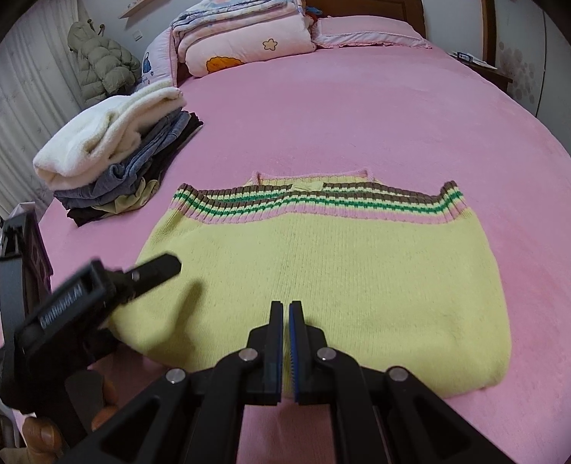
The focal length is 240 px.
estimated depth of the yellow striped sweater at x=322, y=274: 16.3 cm
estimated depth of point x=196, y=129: 44.9 cm
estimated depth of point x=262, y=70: 70.9 cm
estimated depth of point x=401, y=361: 11.0 cm
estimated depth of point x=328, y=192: 21.8 cm
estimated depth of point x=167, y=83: 35.1 cm
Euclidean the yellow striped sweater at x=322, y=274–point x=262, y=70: 83.7 cm
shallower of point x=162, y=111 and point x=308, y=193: point x=308, y=193
